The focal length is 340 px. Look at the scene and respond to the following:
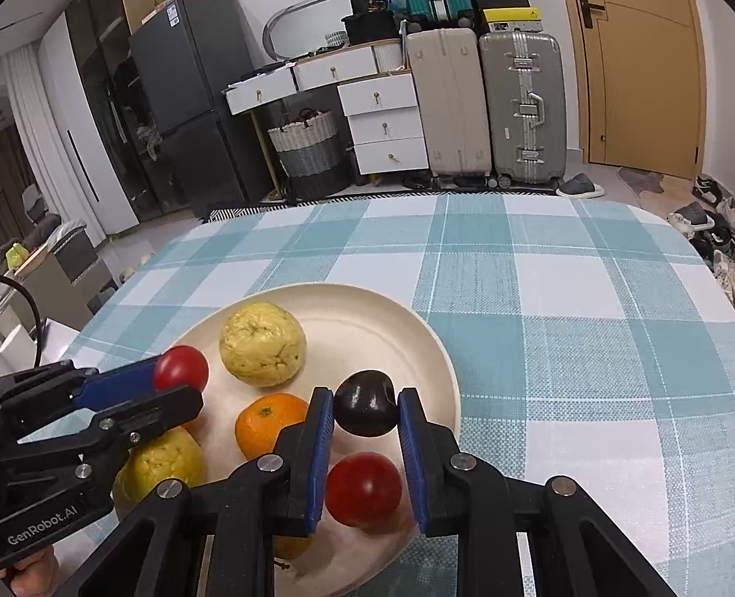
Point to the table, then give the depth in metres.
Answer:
(566, 290), 0.209 metres

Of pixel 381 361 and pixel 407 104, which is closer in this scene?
pixel 381 361

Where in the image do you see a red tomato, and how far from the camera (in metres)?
(181, 367), 0.147 metres

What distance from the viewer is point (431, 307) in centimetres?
22.5

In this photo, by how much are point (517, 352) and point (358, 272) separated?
14.6cm

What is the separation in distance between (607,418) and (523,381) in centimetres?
5.4

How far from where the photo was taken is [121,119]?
1.934 m

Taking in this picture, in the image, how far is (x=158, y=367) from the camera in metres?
0.145

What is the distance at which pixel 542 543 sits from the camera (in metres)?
0.054

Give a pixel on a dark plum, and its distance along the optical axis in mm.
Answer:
(366, 403), 115 mm

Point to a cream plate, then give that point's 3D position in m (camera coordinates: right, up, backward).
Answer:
[381,317], at (0.009, -0.012, -0.201)

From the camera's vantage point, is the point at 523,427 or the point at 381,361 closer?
the point at 523,427

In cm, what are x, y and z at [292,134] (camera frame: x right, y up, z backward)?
(-42.7, 95.4, -174.0)

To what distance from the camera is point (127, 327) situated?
0.307 meters

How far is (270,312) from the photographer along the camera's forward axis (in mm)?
177

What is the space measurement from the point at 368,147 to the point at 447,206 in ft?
5.183

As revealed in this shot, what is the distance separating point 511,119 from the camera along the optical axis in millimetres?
1431

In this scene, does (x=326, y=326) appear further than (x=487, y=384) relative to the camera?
Yes

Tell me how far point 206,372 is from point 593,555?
0.183 m

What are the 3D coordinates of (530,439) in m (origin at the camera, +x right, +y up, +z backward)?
(0.079, -0.067, -0.137)

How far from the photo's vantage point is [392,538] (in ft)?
0.348
